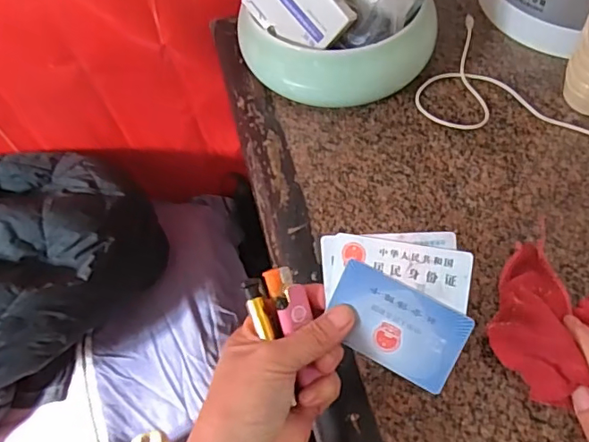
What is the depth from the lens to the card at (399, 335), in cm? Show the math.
Opposite edges: (331, 294), (458, 359)
True size across the line of sight ≈ 8.9 cm
Apparent size = √((458 − 331)² + (359 − 294)²) = 143 px
Focal length ≈ 520 px
Depth = focal length × true size / apparent size = 520 × 8.9 / 143 = 32.4 cm
